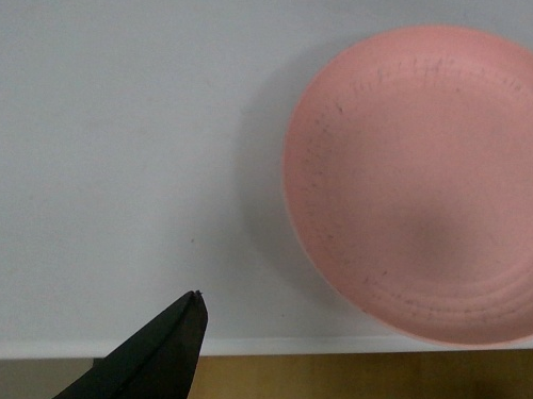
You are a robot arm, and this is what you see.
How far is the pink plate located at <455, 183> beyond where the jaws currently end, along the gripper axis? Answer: 18.9 centimeters
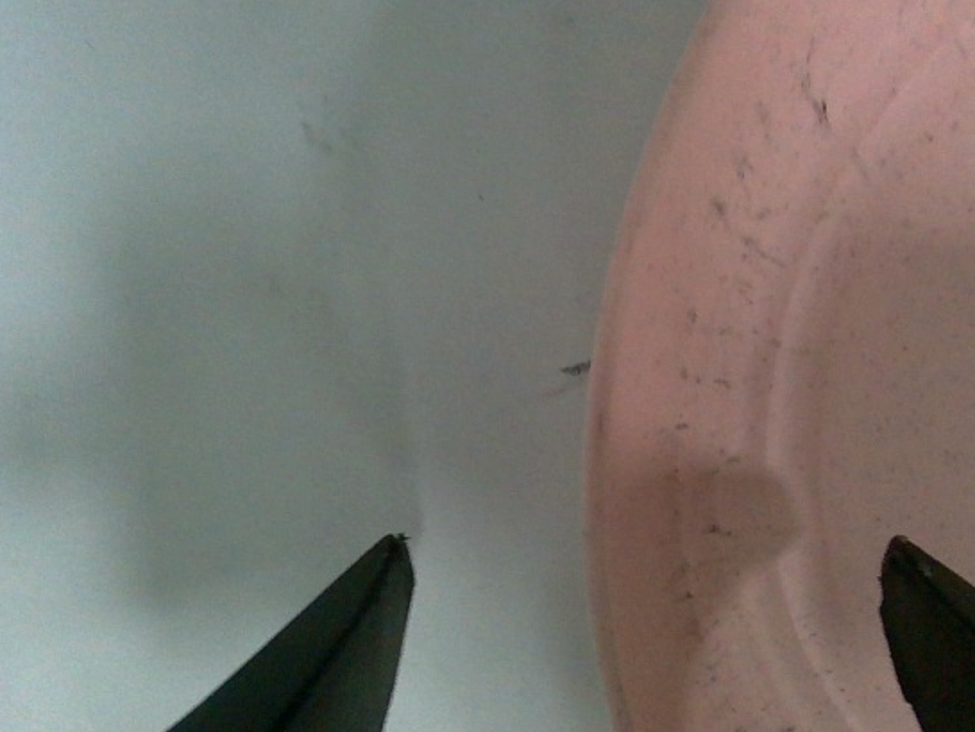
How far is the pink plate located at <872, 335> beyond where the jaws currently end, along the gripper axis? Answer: 2.0 centimeters
